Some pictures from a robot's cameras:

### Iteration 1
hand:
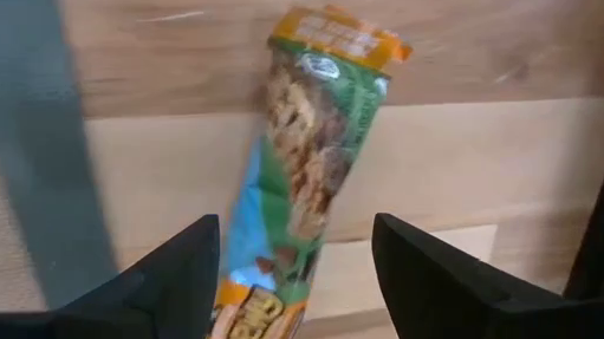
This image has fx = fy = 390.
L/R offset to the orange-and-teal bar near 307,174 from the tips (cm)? right 0.4 centimetres

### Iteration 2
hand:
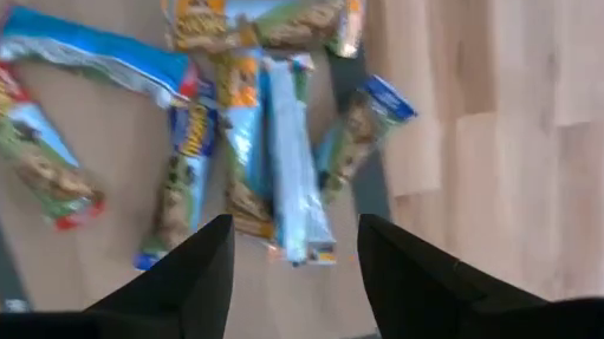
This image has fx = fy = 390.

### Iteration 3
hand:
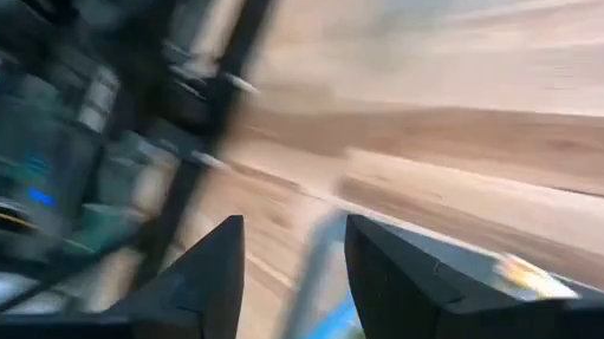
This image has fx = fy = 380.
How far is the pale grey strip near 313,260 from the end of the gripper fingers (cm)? 23.5 centimetres
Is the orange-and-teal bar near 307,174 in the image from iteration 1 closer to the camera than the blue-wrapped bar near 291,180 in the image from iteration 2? yes
